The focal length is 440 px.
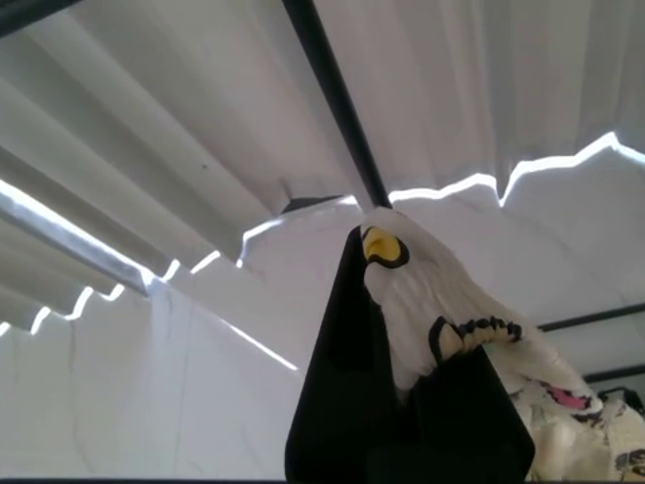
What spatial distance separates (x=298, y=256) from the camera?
1.511m

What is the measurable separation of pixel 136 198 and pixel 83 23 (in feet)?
1.654

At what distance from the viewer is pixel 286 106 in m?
1.179

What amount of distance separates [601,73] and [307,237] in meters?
0.982

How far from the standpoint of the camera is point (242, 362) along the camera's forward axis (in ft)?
4.553

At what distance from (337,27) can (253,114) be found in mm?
361

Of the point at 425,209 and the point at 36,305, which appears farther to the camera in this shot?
the point at 36,305

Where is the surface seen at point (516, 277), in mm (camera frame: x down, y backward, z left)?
(100, -1198, -545)

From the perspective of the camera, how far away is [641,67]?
41.07 inches

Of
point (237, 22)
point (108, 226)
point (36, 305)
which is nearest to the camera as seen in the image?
point (237, 22)

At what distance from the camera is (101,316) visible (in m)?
1.698

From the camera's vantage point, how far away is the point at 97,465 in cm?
138.8

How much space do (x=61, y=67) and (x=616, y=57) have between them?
52.03 inches

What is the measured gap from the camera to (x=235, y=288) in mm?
1543

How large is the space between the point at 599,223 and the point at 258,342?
3.500 ft

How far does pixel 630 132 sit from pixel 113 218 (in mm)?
1550

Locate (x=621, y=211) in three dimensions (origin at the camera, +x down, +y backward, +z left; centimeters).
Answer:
(-8.4, -117.0, -83.3)

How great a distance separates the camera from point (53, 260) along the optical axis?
1.505m

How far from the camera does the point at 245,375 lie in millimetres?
1364

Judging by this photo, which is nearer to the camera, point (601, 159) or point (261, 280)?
point (601, 159)

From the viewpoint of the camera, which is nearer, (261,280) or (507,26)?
(507,26)

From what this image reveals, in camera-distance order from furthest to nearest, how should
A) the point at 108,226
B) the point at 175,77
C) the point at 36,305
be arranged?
1. the point at 36,305
2. the point at 108,226
3. the point at 175,77

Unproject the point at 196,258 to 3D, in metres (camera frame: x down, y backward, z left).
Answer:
(0.061, -1.601, 0.449)
